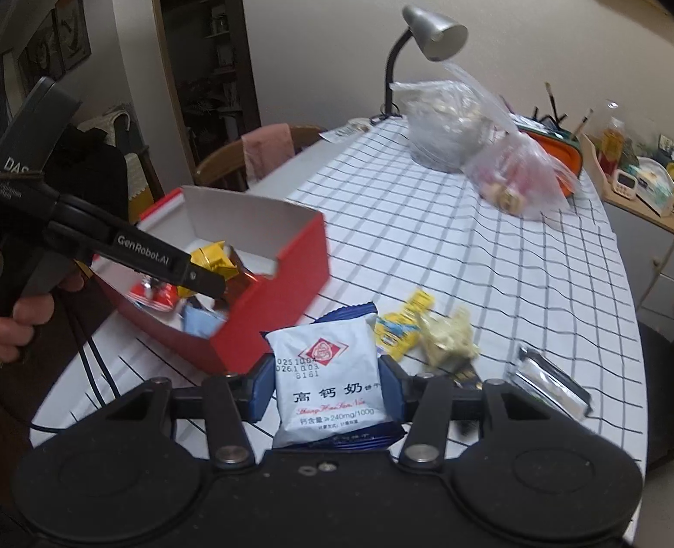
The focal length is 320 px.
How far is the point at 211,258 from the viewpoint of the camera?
0.771 feet

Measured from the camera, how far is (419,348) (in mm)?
359

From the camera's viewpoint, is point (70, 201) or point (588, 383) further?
point (588, 383)

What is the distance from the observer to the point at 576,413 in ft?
0.81

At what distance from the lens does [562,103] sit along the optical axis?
72.1 cm

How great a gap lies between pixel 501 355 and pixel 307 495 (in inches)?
14.23

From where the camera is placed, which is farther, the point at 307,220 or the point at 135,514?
the point at 307,220

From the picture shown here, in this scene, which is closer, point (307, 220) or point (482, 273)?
point (307, 220)

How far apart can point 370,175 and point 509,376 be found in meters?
0.51

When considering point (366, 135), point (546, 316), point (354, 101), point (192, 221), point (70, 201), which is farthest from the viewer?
point (354, 101)

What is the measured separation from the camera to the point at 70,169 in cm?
122.3

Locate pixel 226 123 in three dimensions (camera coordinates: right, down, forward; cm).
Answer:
(-116.1, -161.4, 302.6)

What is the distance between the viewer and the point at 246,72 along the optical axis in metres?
2.31

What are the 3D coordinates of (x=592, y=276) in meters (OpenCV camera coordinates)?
(0.435, -0.001, 0.420)

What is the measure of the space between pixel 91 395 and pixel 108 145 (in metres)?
1.75

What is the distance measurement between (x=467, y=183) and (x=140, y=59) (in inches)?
80.77

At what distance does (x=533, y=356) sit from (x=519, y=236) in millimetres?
266

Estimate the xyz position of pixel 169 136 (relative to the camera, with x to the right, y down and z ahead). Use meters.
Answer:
(-1.143, -0.955, 1.854)

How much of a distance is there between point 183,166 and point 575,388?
2.44 m

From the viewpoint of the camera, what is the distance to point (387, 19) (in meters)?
0.81

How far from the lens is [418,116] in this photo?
2.193 ft

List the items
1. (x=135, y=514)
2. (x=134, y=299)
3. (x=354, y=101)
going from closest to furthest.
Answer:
1. (x=135, y=514)
2. (x=134, y=299)
3. (x=354, y=101)

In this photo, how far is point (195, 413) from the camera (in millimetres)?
84
